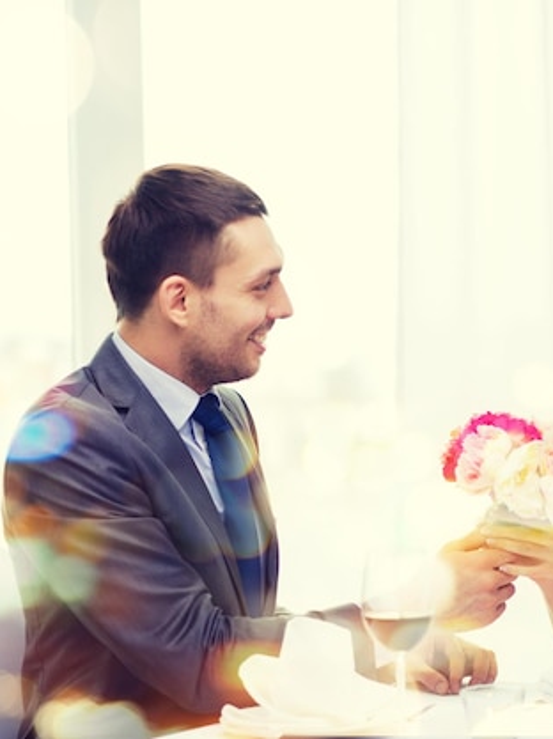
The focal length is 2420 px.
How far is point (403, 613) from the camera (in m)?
2.186
